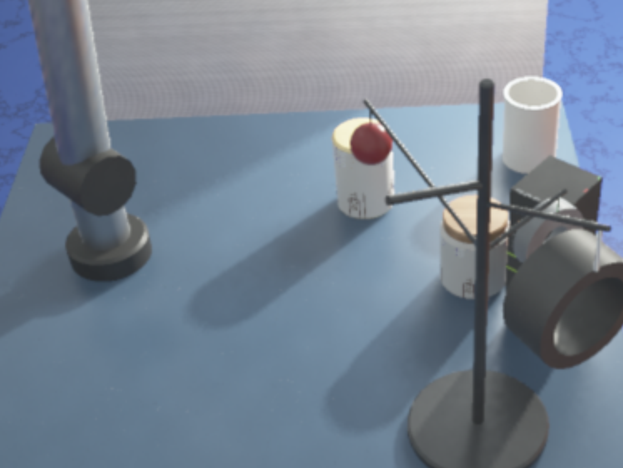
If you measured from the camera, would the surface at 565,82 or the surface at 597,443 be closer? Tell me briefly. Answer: The nearer one is the surface at 597,443.
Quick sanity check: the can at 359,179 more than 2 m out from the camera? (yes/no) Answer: no
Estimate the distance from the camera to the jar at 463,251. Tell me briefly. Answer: Roughly 1.20 m from the viewpoint.
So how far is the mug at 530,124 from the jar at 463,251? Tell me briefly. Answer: 0.26 m
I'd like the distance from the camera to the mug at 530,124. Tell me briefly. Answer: 1.38 m.
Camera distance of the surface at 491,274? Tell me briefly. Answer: The surface at 491,274 sits about 1.22 m away.
